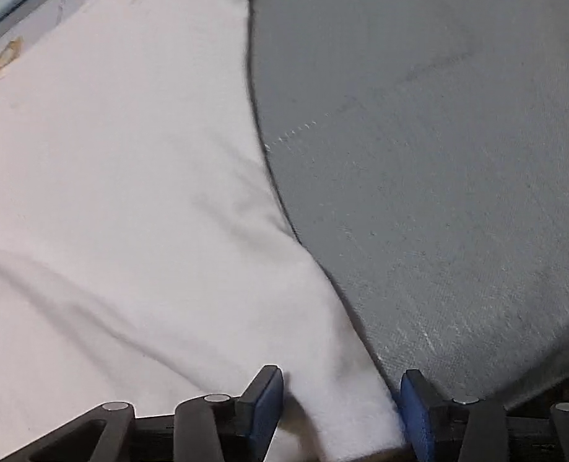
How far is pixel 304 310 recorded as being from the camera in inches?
7.42

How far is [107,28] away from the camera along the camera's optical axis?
1.357ft

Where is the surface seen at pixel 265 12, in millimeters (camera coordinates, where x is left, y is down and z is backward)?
(18, -165, -326)

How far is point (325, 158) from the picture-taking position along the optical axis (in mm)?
231

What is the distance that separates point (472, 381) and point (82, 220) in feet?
0.800

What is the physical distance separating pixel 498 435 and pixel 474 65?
20.9 cm

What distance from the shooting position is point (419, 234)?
0.624 feet

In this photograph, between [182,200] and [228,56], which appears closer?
[182,200]

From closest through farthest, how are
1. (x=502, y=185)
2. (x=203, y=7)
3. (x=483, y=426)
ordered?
(x=483, y=426) → (x=502, y=185) → (x=203, y=7)

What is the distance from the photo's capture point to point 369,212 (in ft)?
0.671

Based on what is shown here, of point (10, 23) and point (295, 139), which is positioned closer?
point (295, 139)

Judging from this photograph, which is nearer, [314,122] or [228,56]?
[314,122]

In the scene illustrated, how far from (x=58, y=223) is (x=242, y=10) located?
20.5 cm

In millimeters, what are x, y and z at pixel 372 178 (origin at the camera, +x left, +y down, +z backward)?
(-41, -25, -213)

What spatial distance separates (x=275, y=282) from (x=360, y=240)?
0.041 m

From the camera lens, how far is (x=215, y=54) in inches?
12.39

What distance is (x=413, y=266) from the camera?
0.184m

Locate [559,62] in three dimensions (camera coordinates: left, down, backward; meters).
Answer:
(-0.143, -0.095, -0.206)

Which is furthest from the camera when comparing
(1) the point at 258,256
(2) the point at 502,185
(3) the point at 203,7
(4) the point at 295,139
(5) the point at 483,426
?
(3) the point at 203,7

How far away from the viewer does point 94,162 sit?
0.305 metres

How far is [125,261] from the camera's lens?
0.814ft

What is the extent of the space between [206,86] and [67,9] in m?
0.374

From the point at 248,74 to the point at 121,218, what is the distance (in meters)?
0.122
